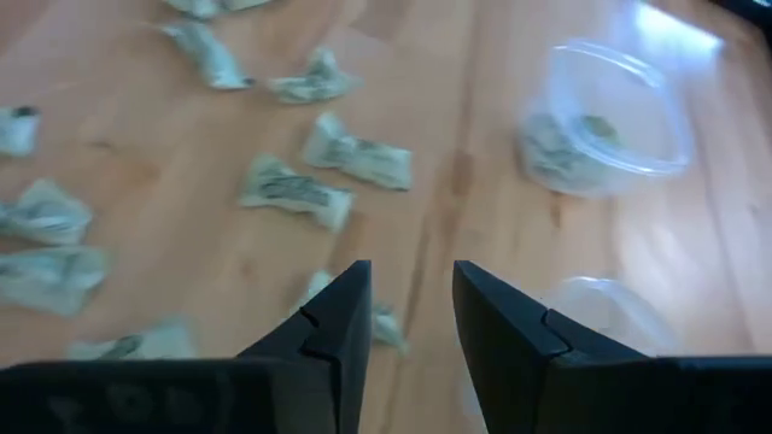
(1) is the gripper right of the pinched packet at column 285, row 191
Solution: yes
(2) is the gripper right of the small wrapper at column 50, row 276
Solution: yes
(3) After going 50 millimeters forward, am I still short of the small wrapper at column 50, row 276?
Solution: no
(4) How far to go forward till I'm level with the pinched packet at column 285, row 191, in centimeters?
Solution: around 8.3 centimeters
